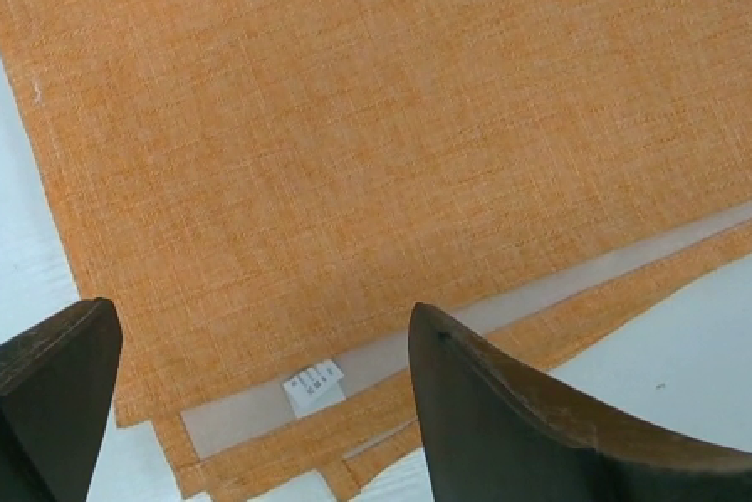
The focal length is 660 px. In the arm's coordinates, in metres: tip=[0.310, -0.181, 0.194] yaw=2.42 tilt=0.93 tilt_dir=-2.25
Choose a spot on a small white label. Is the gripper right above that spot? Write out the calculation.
Small white label: at (309, 388)
Where the gripper would land: (298, 286)
Offset right in the picture: about 0.006 m
Offset up in the picture: about -0.049 m
Picture right, in the arm's axes = (cos(yaw), sin(yaw)) = (cos(2.42), sin(2.42)) = (-0.751, 0.661)
Picture up, in the arm's axes = (-sin(yaw), cos(yaw)) = (-0.661, -0.751)
Move = offset right * picture right + offset up * picture up = 0.006 * (-0.751, 0.661) + (-0.049) * (-0.661, -0.751) = (0.028, 0.041) m
New position = tip + move = (0.310, -0.181) + (0.028, 0.041) = (0.338, -0.140) m
Length of the move = sqrt(0.028^2 + 0.041^2) = 0.050 m
Lined up (within 0.02 m)? 0.050 >= 0.02, so no
